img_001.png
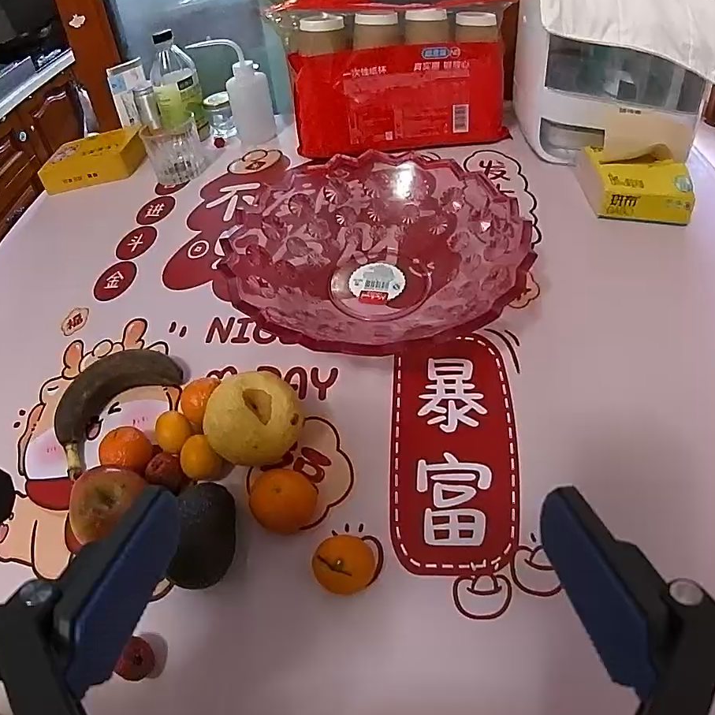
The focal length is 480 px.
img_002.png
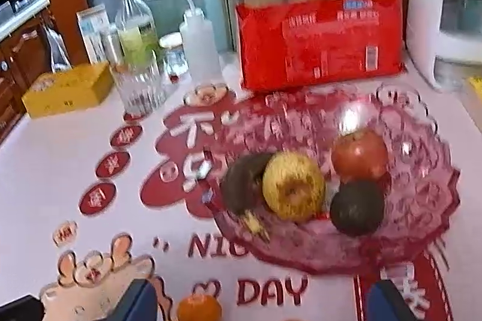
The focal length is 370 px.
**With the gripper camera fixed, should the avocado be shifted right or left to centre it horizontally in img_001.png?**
right

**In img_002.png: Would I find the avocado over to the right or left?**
right

